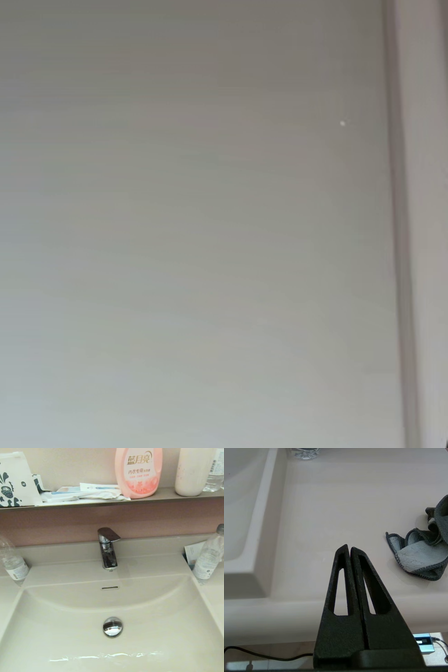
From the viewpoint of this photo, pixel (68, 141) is 39.6 cm away.
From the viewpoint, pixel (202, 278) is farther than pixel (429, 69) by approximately 5.5 cm.
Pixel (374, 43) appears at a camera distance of 39.6 cm.
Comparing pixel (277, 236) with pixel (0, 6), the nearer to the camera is pixel (277, 236).
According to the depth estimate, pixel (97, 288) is 34.5 cm from the camera.
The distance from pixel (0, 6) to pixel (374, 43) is 17.5 cm.
